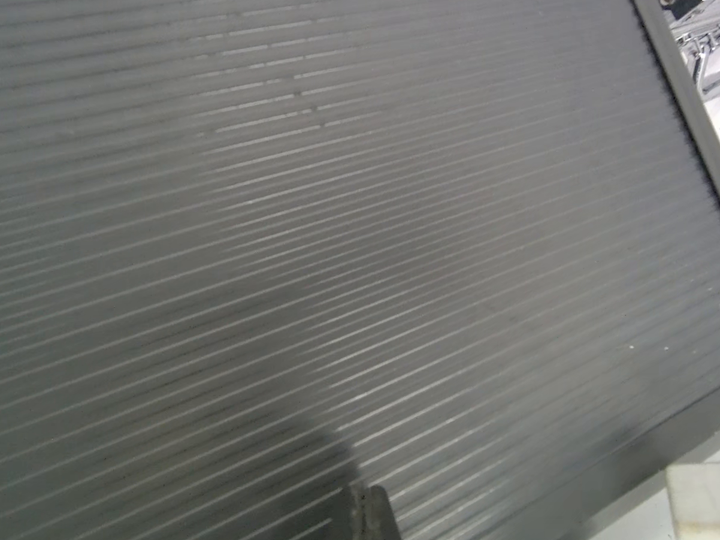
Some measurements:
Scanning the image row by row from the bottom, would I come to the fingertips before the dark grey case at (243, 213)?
yes
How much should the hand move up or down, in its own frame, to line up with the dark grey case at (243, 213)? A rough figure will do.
up: 0.05 meters
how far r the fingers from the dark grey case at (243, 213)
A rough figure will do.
about 0.07 meters
